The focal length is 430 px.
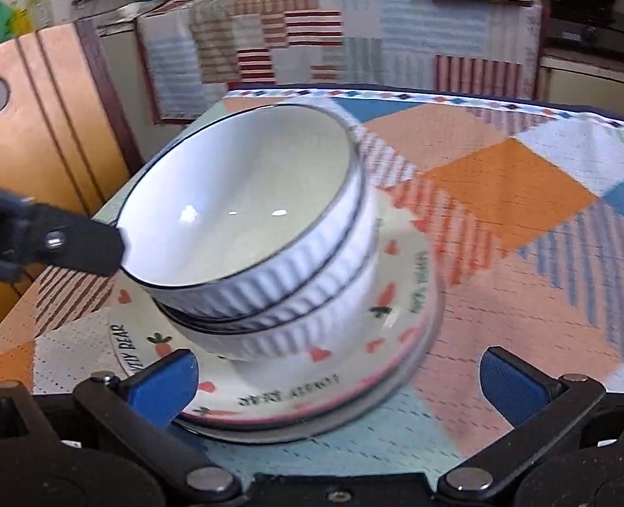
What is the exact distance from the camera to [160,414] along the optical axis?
0.336ft

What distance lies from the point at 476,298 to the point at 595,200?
0.553 ft

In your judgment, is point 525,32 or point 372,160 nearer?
point 372,160

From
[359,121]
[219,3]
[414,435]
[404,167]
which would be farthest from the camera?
[219,3]

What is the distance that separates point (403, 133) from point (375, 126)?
3.6 centimetres

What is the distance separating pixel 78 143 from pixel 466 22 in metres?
0.986

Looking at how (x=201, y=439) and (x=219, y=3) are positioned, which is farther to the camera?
(x=219, y=3)

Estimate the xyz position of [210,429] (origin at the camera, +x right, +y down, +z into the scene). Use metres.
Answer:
(-0.049, 0.083, 0.193)

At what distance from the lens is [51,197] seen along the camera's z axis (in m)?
0.545

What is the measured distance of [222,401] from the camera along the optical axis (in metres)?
0.210

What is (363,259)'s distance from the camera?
0.619 feet

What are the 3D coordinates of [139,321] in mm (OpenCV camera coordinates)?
(-107, 42, 255)

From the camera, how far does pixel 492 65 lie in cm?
106.4

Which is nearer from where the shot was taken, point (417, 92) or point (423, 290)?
point (423, 290)

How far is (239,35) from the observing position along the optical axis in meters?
1.286

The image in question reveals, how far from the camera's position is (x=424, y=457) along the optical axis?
20.5 centimetres

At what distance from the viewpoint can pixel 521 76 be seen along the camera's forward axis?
1.048 metres

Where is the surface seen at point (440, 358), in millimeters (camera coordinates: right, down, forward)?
(76, 63, 248)

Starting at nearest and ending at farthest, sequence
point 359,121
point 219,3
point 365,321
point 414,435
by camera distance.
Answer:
point 414,435 → point 365,321 → point 359,121 → point 219,3

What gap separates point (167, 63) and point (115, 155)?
1020 mm

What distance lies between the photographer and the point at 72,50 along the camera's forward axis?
0.515 meters

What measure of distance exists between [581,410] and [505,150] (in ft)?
1.267

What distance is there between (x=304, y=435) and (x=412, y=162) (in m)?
0.292
